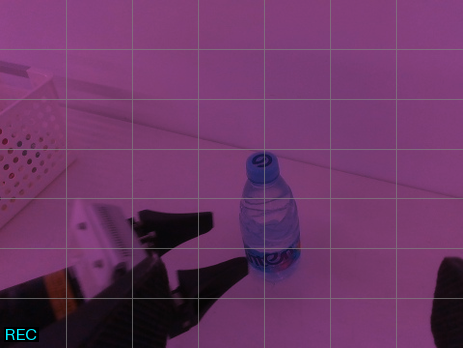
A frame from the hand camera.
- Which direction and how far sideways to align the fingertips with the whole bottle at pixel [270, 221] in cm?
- 1.6 cm to the left
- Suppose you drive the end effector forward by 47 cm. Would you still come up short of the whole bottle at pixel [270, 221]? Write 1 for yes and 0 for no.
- 0
